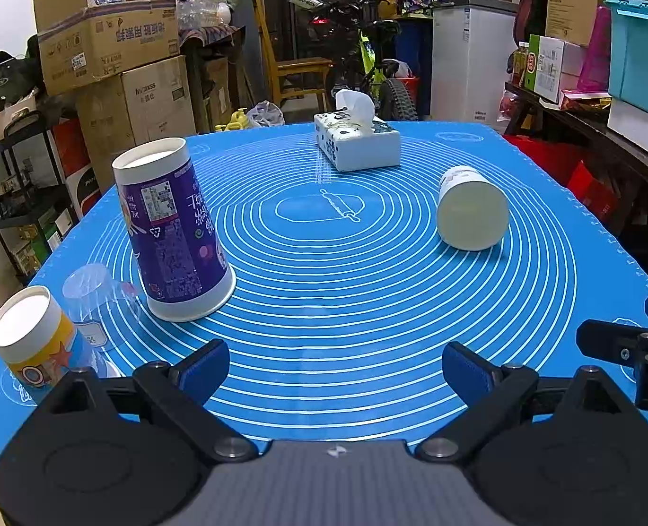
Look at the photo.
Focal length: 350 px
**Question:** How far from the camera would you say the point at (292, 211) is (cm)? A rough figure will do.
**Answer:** Approx. 38 centimetres

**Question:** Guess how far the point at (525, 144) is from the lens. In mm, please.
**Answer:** Approx. 980 millimetres

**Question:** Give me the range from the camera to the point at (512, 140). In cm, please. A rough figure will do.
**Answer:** Approx. 101 centimetres

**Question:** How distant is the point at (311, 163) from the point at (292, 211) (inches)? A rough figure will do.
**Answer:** Approx. 5 inches

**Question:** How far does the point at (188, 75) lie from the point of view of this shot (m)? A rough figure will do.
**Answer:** Approx. 1.20 metres

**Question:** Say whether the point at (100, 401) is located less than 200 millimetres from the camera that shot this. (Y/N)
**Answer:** Y

